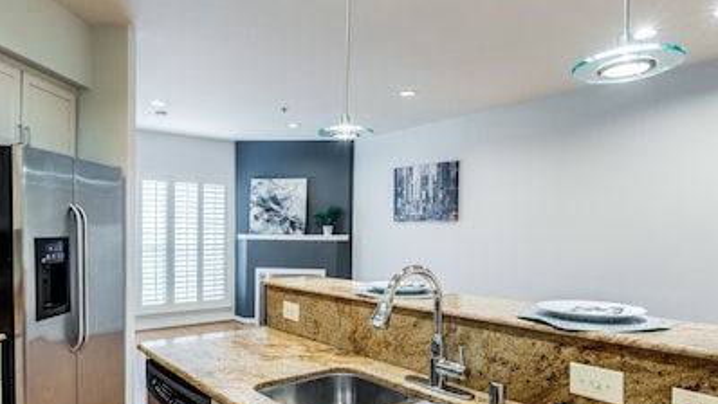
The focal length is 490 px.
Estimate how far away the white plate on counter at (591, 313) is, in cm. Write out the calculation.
Edge pixels: (535, 308), (648, 315)
Physical size ≈ 31.3 cm
Apparent size = √((648 − 535)² + (315 − 308)²) = 113 px
Distance from the camera = focal length × physical size ÷ apparent size = 490 × 31.3 ÷ 113 = 135.7 cm
